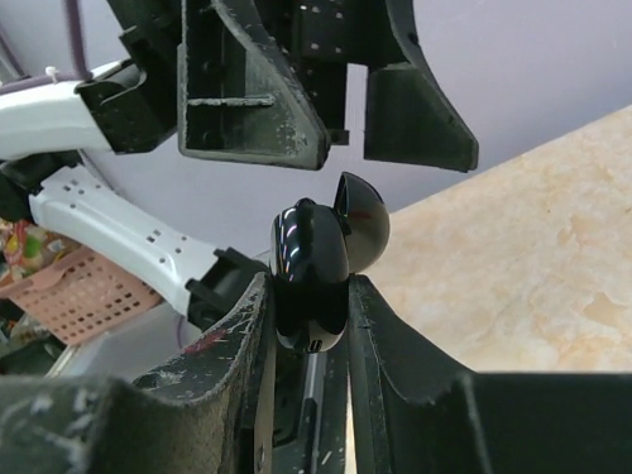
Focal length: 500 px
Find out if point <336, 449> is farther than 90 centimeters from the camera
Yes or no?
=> No.
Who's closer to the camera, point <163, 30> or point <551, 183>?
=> Point <163, 30>.
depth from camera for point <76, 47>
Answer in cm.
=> 69.6 centimeters.
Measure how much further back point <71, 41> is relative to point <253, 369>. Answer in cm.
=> 60.4 centimeters.
